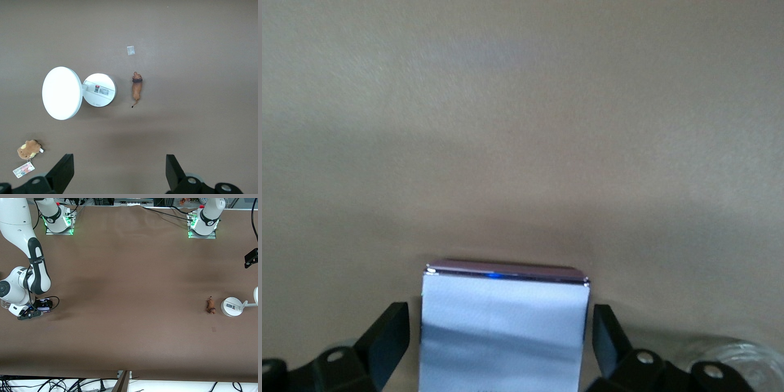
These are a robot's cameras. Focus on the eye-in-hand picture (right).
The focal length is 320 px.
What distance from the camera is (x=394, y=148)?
0.148 meters

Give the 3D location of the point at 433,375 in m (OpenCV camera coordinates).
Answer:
(-0.041, 0.080, 0.142)

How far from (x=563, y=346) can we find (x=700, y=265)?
0.253 ft

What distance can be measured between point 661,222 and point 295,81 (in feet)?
0.603

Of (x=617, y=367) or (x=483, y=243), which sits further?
(x=483, y=243)

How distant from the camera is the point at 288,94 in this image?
0.145m

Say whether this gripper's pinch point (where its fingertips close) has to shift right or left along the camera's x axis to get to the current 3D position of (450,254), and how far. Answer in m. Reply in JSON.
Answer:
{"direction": "left", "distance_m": 0.025}

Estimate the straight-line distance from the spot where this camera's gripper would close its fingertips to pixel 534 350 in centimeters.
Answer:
2.8

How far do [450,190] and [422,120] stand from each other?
1.35 inches

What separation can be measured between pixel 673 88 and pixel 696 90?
1.1 centimetres

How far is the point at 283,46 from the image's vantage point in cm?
14.3

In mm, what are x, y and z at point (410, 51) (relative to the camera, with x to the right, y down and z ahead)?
(-52, -66, 142)

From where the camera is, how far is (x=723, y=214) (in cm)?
15.0

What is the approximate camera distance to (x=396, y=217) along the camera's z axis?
15.2 cm

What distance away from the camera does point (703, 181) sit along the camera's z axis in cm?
14.8

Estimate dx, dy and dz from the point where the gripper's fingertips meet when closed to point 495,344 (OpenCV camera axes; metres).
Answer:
(-0.002, 0.006, -0.023)

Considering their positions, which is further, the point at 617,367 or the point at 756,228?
the point at 756,228

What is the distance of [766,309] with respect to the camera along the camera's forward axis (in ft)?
0.509

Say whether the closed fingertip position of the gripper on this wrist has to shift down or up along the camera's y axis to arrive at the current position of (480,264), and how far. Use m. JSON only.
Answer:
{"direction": "up", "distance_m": 0.028}

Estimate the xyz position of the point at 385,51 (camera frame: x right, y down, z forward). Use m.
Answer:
(-0.063, -0.066, 0.142)

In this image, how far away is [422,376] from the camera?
0.141 m

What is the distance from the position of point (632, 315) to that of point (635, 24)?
137 mm

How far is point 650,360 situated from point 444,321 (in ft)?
0.280

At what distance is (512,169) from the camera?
0.148 metres

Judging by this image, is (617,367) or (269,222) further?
(269,222)
